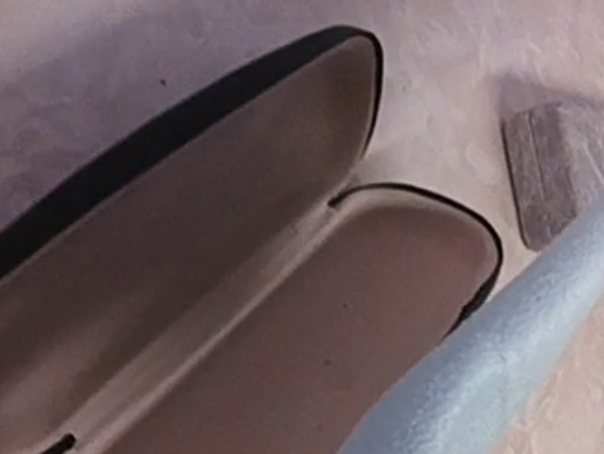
Prompt: Distance of point (593, 69) from camera < 15 cm? True or false?
Response: false

Prompt: What's the depth to point (91, 243)? [centimeters] Number only.
Response: 13.1

Prompt: Tell me how much more distant point (289, 32) is than point (249, 169). [centimeters] Number only.
Response: 5.7

Prompt: Between point (514, 386) and point (354, 125), how much farther out is the latter? [centimeters] Number only.
Response: 10.9

Prompt: How far off is point (541, 78) from whoever took this picture? [centimeters] Number only.
Response: 32.6

Prompt: Please give distance of point (593, 69) from point (91, 243). [centimeters] Number only.
Response: 34.0

